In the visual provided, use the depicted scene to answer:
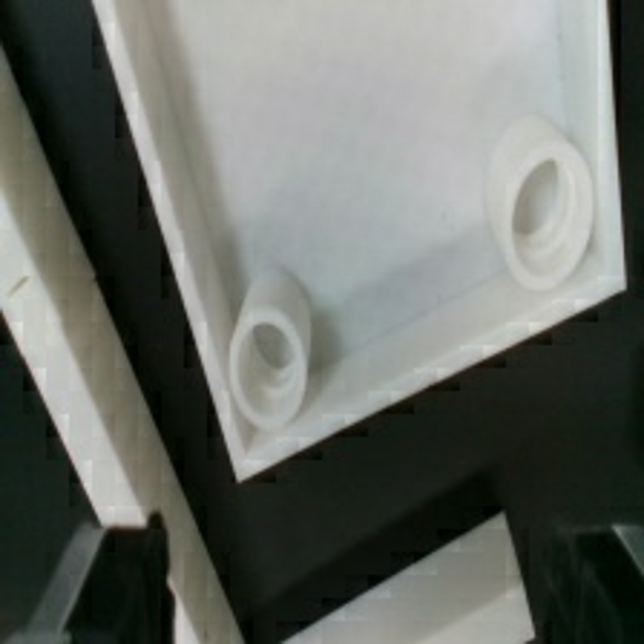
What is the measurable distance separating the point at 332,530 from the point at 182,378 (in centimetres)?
8.8

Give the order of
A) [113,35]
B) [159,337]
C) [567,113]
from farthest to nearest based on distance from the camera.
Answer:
[159,337] > [567,113] > [113,35]

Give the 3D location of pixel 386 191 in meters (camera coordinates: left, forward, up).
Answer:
(-0.026, 0.196, 0.031)

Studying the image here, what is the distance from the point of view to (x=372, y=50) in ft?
0.60

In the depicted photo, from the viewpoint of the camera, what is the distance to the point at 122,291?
8.11 inches

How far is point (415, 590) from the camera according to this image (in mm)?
233

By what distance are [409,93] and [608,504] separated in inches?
6.18

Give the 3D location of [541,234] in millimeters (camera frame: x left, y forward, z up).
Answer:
(-86, 182, 19)

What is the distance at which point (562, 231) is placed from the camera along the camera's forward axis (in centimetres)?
17.4

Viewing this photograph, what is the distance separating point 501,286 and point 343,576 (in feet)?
0.39

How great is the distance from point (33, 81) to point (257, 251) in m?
0.10

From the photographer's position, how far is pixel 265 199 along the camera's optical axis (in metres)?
0.20

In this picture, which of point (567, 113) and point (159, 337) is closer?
point (567, 113)

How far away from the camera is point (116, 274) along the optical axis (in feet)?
0.67

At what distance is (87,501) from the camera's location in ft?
0.77

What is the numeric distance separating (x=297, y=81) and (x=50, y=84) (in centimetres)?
10.0

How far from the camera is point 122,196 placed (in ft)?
0.64

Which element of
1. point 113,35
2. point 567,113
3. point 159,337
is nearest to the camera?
point 113,35

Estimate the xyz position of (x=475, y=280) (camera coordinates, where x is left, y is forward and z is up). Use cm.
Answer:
(-6.5, 19.9, 0.9)

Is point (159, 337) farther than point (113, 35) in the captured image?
Yes

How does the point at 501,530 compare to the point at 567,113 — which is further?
the point at 501,530

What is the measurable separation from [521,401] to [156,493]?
174mm

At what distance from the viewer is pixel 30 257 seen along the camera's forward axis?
17.8 cm
